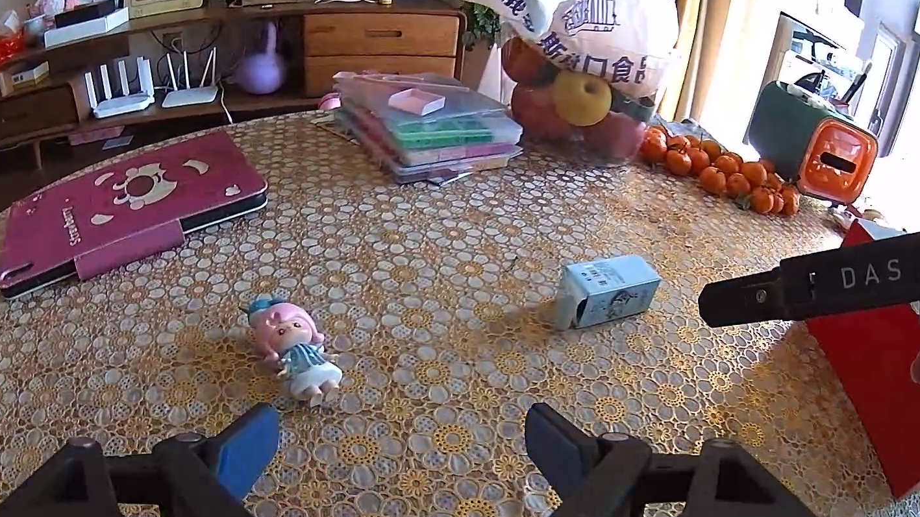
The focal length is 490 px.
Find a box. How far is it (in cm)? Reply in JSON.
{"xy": [607, 288], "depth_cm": 30.1}
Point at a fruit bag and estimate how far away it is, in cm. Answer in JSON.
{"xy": [589, 22], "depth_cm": 39.9}
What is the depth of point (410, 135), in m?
0.43
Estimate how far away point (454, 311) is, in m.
0.32
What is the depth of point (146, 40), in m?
1.47
